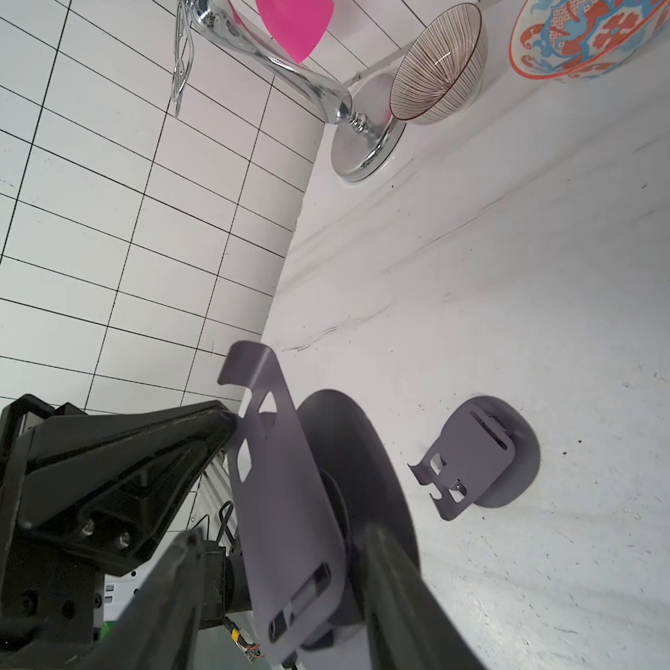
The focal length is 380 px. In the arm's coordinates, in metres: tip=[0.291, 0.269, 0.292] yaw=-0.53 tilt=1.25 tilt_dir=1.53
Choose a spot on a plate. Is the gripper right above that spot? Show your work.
Plate: at (285, 493)
Going straight down, the gripper lands at: (325, 550)
Error right in the picture ~ -0.019 m
Error up in the picture ~ 0.016 m
Picture right, in the arm's axes = (cos(yaw), sin(yaw)) = (cos(-0.53), sin(-0.53)) = (0.863, -0.506)
Picture up, in the arm's axes = (-sin(yaw), cos(yaw)) = (0.506, 0.863)
Move = error right * picture right + error up * picture up = -0.019 * (0.863, -0.506) + 0.016 * (0.506, 0.863) = (-0.008, 0.023) m
New position = tip + move = (0.291, 0.269) + (-0.008, 0.023) = (0.283, 0.292) m
Length of the move = sqrt((-0.008)**2 + 0.023**2) = 0.024 m
Lined up (within 0.02 m)? 0.024 >= 0.02, so no
